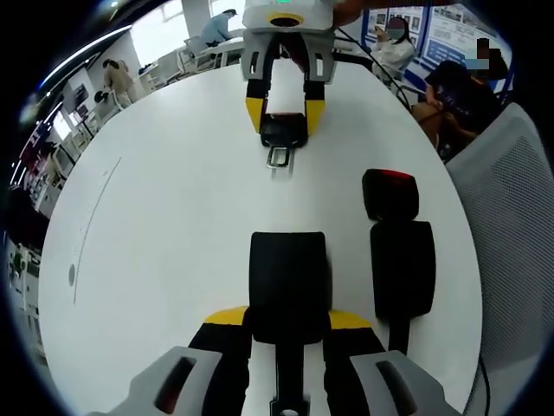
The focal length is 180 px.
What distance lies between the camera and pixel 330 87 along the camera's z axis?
28.6 cm

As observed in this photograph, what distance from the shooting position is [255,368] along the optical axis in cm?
11.3

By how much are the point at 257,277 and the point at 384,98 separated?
40.0cm

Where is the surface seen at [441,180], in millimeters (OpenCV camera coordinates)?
(216, -56, 184)

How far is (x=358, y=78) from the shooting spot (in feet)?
1.05

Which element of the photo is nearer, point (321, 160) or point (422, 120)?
point (321, 160)

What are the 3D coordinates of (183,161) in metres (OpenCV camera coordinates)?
(-0.138, -0.080, 0.211)

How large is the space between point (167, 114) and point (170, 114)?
0.02m

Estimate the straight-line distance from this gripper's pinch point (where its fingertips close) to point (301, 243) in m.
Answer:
0.04

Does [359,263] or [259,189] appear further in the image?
[259,189]

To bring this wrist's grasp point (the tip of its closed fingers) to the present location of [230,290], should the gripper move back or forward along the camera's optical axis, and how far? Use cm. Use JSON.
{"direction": "forward", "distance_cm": 2.7}

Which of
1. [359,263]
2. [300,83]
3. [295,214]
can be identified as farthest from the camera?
[300,83]

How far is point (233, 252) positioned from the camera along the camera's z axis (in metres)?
0.16

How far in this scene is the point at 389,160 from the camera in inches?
7.75

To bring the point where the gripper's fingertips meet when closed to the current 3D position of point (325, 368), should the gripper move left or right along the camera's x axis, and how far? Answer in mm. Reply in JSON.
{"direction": "right", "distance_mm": 28}

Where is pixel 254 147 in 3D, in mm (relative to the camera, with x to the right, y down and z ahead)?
(-38, -90, 211)

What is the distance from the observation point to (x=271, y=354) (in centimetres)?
11.9

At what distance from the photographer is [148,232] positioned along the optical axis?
0.17 metres

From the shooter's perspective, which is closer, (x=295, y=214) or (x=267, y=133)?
(x=295, y=214)

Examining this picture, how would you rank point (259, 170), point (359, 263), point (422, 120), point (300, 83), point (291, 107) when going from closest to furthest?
point (359, 263)
point (259, 170)
point (291, 107)
point (300, 83)
point (422, 120)

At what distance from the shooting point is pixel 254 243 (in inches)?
4.66

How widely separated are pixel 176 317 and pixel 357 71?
2.031ft

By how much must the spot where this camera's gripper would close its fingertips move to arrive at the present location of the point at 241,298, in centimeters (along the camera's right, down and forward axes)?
(-4.0, 0.5, 2.4)

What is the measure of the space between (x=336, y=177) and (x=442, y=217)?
0.470ft

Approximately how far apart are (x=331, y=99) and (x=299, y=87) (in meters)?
0.08

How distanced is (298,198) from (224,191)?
0.08 meters

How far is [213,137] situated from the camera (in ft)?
0.74
